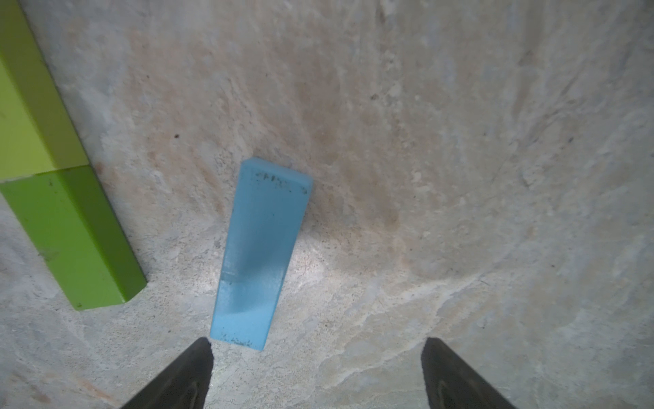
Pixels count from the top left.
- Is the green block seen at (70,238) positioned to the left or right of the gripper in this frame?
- left
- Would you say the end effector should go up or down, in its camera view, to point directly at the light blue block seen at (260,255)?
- up
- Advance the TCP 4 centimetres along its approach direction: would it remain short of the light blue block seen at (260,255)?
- no
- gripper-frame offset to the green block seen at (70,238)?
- left: 10.9 centimetres, up: 3.6 centimetres, forward: 2.2 centimetres
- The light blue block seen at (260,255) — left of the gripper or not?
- yes
